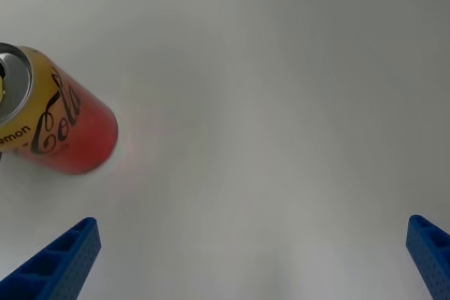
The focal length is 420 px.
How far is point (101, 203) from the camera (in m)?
0.335
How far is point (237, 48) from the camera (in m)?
0.372
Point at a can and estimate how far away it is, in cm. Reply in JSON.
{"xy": [40, 110], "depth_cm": 24.3}
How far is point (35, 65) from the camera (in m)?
0.244
